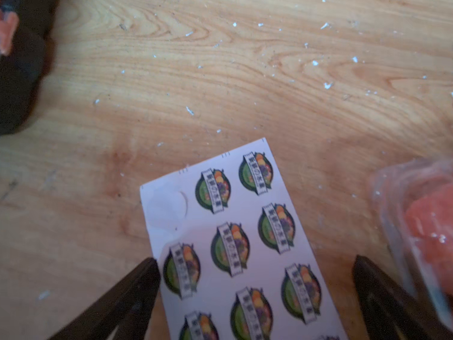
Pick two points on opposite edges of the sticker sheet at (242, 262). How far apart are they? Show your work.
Real size ≈ 7.2 cm
Opposite edges: (161, 293), (306, 238)
Size in the image = √((306 - 161)² + (293 - 238)²) = 155 px
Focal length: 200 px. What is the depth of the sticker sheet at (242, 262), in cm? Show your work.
Depth = focal length × real size / size in the image = 200 × 7.2 / 155 = 9.3 cm
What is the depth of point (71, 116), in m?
0.12
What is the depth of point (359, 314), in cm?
8.9
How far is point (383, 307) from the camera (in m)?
0.07
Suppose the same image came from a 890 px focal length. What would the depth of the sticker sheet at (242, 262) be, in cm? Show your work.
Depth = focal length × real size / size in the image = 890 × 7.2 / 155 = 41.3 cm
